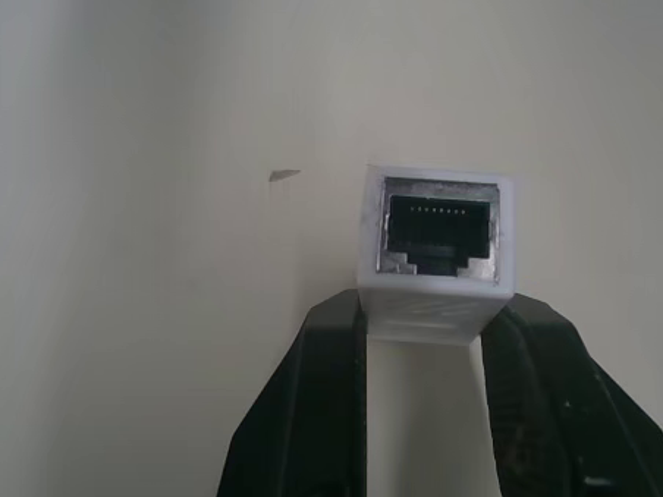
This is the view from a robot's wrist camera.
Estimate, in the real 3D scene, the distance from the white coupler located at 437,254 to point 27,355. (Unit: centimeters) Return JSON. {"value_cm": 8.5}
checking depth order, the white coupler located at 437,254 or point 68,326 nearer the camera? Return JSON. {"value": "white coupler located at 437,254"}
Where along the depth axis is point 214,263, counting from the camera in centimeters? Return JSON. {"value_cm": 12.4}
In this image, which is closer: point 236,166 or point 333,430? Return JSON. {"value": "point 333,430"}
